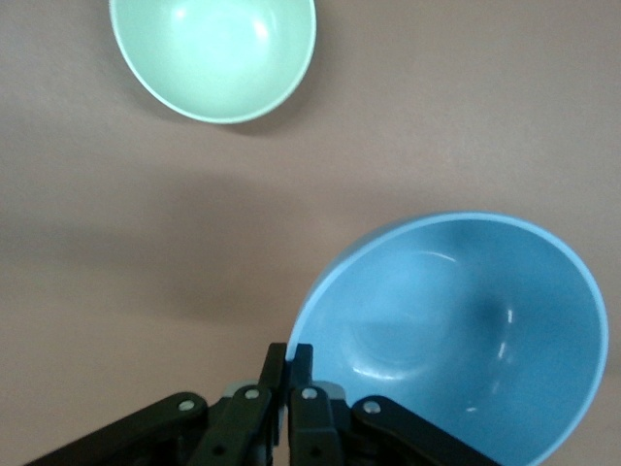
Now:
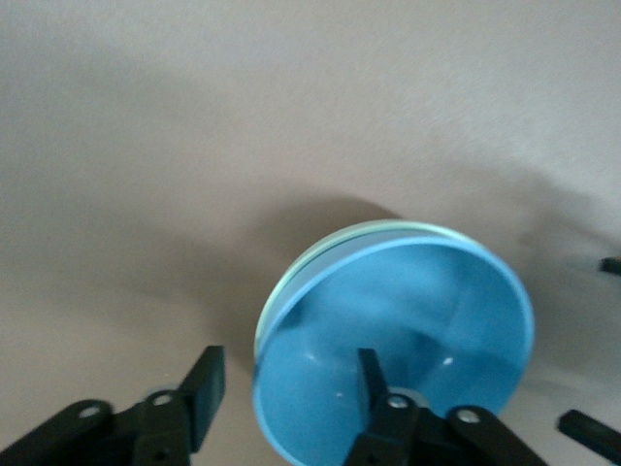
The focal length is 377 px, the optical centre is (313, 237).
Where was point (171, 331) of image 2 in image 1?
hidden
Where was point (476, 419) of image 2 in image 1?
on the gripper
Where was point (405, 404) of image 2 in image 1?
on the gripper
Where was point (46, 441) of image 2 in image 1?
on the gripper
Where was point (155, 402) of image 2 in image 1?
on the gripper
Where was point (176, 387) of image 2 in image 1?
on the gripper
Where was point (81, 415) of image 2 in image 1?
on the gripper
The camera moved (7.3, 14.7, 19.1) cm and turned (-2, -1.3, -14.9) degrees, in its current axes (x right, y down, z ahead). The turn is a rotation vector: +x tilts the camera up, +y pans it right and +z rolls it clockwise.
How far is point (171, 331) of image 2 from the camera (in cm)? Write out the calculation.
In image 1: hidden, so can't triangulate
Depth ~ 23.3 cm
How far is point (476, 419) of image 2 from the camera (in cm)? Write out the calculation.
In image 1: it moves with the camera, so can't triangulate
Depth ~ 10.3 cm
